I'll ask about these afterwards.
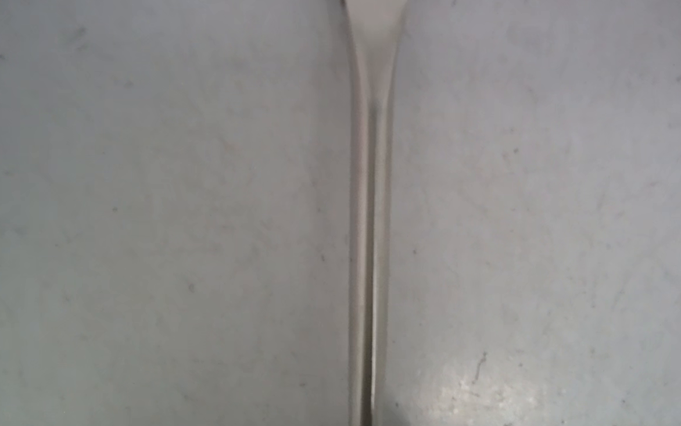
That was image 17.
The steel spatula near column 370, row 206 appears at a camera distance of 8.0 cm.
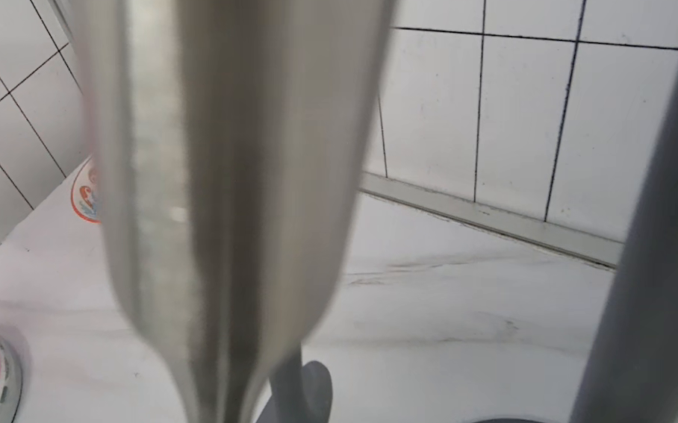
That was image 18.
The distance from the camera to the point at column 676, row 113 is 8.7 cm.
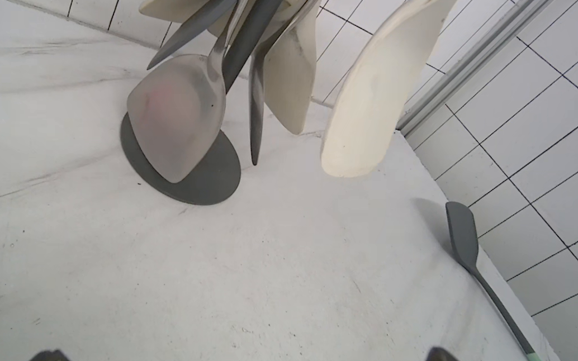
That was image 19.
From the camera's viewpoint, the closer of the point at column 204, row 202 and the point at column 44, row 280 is the point at column 44, row 280.
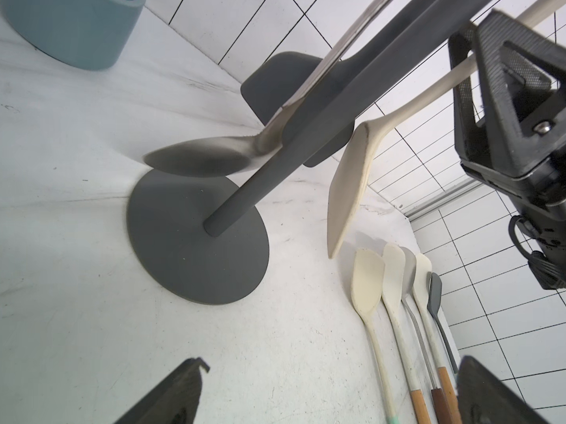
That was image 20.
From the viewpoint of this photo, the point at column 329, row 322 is 32.9 cm away.
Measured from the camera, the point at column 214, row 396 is 20.3 cm away.
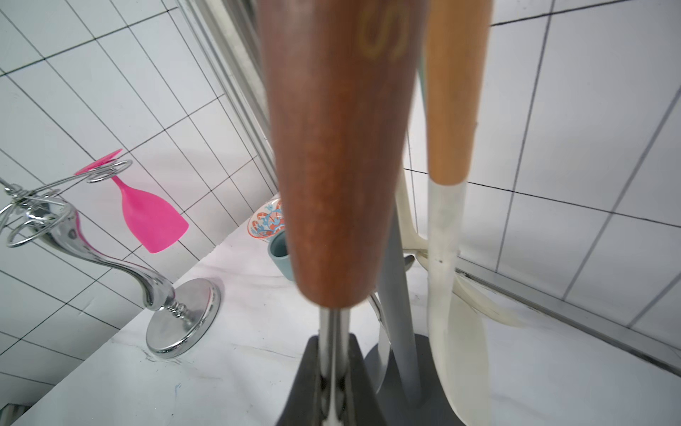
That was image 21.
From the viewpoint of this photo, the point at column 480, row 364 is 28.4 cm away.
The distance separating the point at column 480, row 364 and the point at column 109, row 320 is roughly 76.4 cm.
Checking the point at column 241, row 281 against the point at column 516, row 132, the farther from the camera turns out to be the point at column 241, row 281.
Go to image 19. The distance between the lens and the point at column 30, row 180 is 26.2 cm.
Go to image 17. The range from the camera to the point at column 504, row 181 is 8.3 cm.
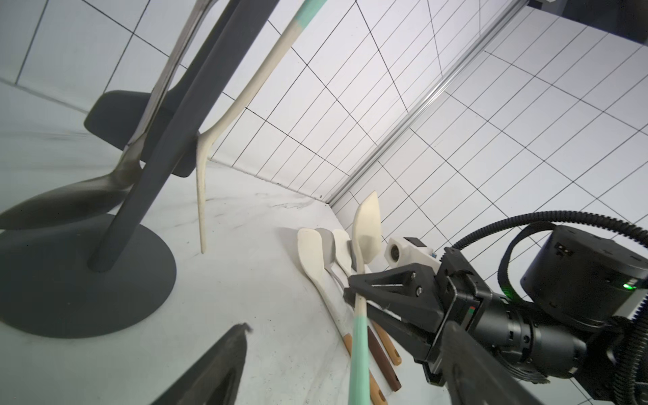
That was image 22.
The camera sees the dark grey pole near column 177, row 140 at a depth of 18.9 cm.
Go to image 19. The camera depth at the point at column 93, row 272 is 25.6 cm.
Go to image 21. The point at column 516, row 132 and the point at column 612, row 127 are 6.3 cm apart.
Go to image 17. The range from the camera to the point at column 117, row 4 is 7.5 cm.
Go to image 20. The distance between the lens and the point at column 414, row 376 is 38.7 cm.
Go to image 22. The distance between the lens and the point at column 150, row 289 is 25.2 cm.
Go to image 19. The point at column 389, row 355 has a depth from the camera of 41.0 cm.
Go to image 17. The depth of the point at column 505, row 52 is 8.0 cm.
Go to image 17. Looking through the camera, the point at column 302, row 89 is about 7.8 cm away.
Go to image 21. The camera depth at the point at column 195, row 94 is 55.4 cm.
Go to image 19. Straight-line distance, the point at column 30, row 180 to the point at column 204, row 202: 15.6 cm.
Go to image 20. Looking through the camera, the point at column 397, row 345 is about 41.9 cm away.
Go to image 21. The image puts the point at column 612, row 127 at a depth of 18.7 cm.
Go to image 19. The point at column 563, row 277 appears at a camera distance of 68.4 cm.
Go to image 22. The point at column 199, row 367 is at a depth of 7.0 cm.
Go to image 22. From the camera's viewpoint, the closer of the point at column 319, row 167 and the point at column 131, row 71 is the point at column 131, row 71.
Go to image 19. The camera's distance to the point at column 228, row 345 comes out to 29.7 cm.
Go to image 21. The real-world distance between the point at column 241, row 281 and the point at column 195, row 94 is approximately 41.4 cm.
